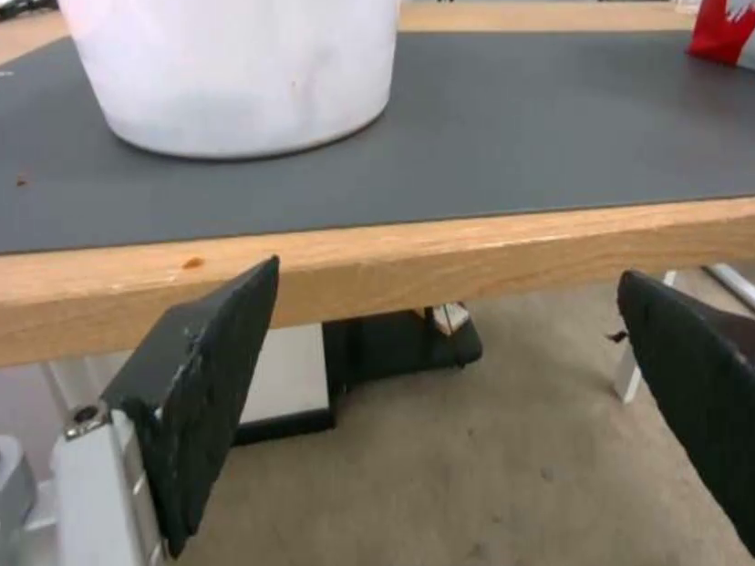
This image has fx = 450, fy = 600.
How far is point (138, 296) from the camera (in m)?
0.185
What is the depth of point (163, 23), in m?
0.213
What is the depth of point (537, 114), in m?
0.334
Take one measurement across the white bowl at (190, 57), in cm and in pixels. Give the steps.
True size ~ 18.2 cm
Edges: (79, 57), (393, 57)
Size in pixels = 393 - 79 = 314 px
